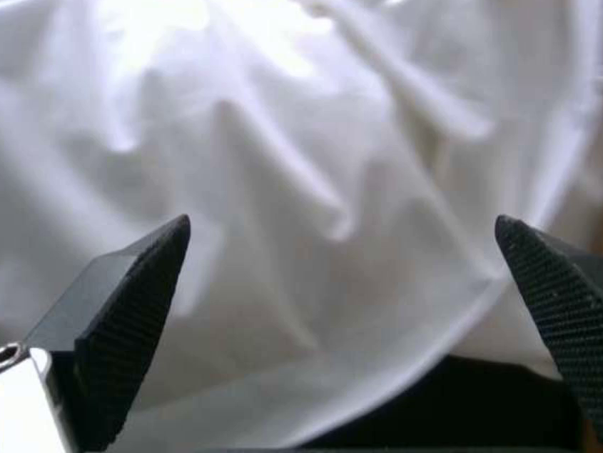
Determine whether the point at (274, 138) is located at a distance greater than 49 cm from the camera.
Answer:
No
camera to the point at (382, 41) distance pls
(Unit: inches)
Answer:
9 in
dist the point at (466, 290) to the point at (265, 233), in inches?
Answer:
5 in
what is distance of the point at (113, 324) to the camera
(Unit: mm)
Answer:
82 mm
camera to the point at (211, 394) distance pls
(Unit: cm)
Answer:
22 cm
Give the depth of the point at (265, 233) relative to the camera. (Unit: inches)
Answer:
8 in
